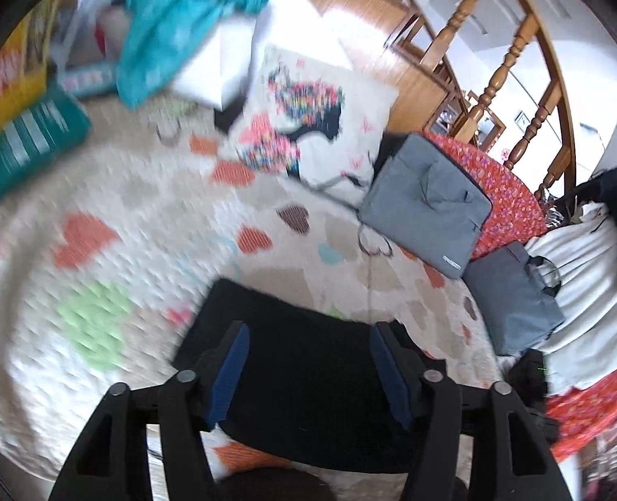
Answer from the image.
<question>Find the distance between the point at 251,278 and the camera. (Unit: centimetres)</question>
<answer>I'd say 33.9 centimetres.</answer>
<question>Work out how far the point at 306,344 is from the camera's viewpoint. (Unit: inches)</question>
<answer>Approximately 11.2 inches.</answer>
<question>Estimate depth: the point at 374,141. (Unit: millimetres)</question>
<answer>The point at 374,141 sits about 556 millimetres away.</answer>
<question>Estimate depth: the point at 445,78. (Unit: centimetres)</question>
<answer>152.3 centimetres or so.</answer>
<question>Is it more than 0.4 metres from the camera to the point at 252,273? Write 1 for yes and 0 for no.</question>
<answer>0</answer>
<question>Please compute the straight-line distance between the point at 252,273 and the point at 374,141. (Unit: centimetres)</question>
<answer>43.8 centimetres</answer>
